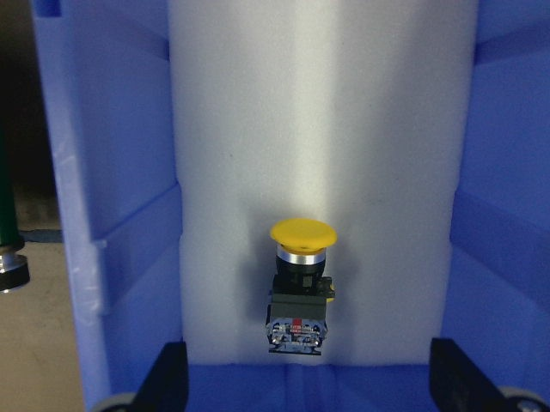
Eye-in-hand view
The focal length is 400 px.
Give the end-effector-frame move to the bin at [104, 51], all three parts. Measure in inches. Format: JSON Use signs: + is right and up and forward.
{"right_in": -3.0, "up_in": 4.6, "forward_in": 0.0}
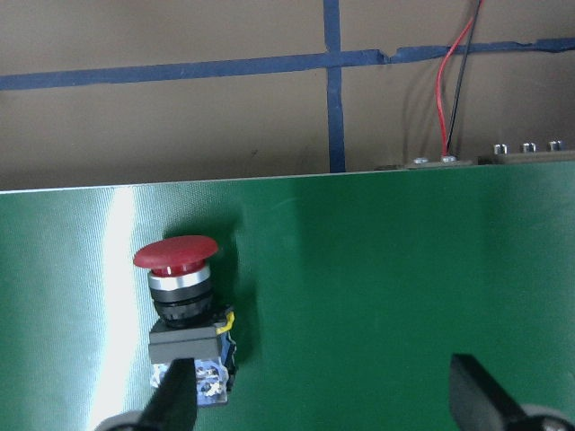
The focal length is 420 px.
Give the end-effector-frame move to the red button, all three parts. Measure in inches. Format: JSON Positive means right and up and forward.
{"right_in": -2.6, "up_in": 1.3, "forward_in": 1.6}
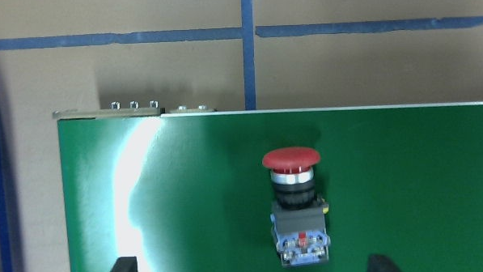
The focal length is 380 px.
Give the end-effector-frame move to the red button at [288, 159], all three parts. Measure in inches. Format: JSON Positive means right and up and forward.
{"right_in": 1.2, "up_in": 0.9, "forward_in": 4.2}
